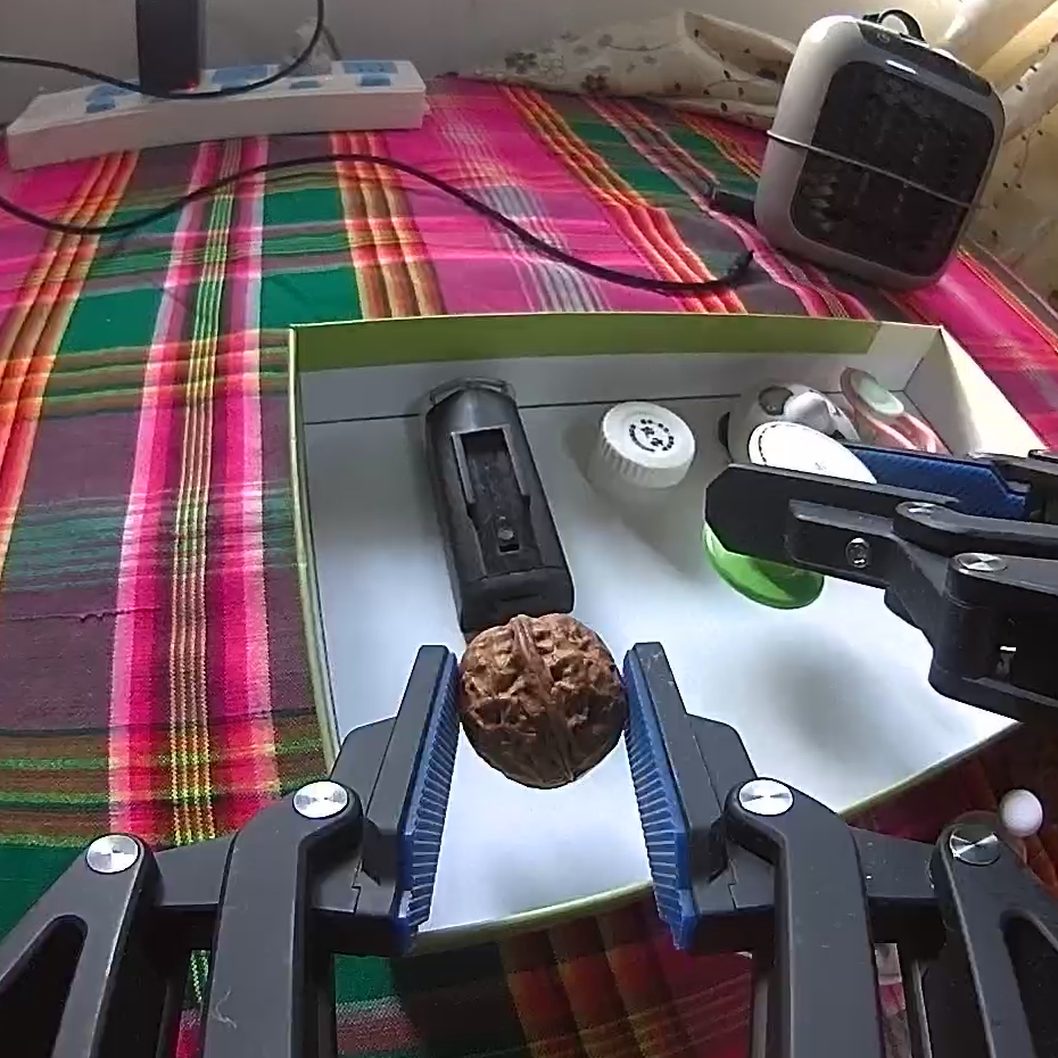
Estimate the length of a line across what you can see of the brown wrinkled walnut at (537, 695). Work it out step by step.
Actual size ~ 2.9 cm
Edges: (506, 623), (575, 779)
Apparent size = sqrt((575 - 506)**2 + (779 - 623)**2) = 171 px
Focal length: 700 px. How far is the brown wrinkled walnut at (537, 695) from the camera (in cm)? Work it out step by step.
Distance from the camera = focal length * actual size / apparent size = 700 * 2.9 / 171 = 11.9 cm
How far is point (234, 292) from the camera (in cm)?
23.3
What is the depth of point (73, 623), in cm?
14.1
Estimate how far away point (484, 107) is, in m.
0.415
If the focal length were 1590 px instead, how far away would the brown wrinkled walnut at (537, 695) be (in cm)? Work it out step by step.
Distance from the camera = focal length * actual size / apparent size = 1590 * 2.9 / 171 = 27.0 cm
